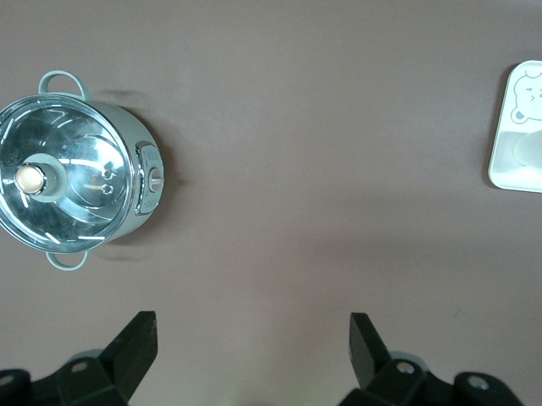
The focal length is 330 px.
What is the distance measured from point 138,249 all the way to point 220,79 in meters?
0.366

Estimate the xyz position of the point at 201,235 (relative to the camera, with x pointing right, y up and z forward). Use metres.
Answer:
(-0.140, -0.056, 0.640)

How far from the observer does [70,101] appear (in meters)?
0.475

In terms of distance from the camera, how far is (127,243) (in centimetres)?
64.9

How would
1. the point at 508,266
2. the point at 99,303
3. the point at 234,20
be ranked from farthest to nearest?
the point at 99,303
the point at 508,266
the point at 234,20

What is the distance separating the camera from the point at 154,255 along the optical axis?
65.1 centimetres

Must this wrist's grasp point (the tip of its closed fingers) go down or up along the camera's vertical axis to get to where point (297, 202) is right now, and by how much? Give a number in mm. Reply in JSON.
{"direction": "up", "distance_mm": 70}

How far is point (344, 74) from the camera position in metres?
0.582

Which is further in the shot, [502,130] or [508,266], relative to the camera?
[508,266]

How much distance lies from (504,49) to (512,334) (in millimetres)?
538

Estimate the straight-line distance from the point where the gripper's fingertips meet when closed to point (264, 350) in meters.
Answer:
0.560

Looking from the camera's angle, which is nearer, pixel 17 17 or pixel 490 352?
pixel 17 17

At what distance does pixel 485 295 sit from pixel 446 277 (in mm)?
86

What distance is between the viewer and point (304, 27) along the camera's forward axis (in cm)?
57.2

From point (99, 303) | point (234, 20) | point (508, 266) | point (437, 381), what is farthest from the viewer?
point (99, 303)

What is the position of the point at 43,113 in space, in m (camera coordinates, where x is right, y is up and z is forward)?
(-0.347, 0.140, 0.490)

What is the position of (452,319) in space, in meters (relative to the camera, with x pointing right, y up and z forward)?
(0.355, -0.224, 0.645)

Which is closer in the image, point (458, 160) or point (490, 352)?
point (458, 160)

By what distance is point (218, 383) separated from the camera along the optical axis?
27.17 inches

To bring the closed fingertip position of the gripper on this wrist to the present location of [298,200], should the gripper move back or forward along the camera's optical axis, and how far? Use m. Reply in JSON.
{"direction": "forward", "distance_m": 0.457}

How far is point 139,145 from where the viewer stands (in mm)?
517

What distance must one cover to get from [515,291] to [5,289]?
1026 millimetres

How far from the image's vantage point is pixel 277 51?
580mm

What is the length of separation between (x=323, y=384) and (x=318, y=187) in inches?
16.24

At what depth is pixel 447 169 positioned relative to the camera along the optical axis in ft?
1.971

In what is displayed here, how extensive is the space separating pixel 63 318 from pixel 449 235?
31.31 inches

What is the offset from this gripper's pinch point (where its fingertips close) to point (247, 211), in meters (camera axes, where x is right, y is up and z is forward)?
(-0.039, 0.052, 0.464)
